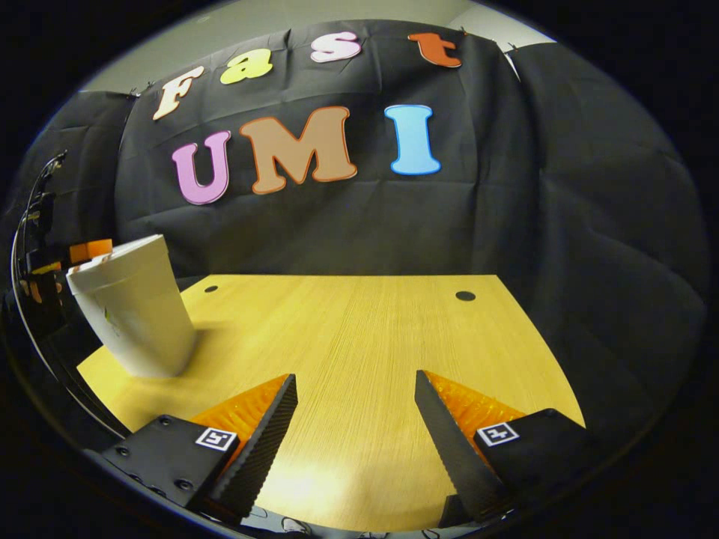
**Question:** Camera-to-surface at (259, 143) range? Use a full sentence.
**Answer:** The camera sees the surface at (259, 143) at a depth of 730 millimetres.

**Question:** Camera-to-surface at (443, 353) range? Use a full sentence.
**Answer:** The camera sees the surface at (443, 353) at a depth of 399 millimetres.

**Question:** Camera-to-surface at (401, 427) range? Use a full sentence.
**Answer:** The camera sees the surface at (401, 427) at a depth of 250 millimetres.

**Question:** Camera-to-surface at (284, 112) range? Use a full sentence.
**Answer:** The camera sees the surface at (284, 112) at a depth of 686 millimetres.

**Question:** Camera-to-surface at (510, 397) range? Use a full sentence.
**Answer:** The camera sees the surface at (510, 397) at a depth of 277 millimetres.

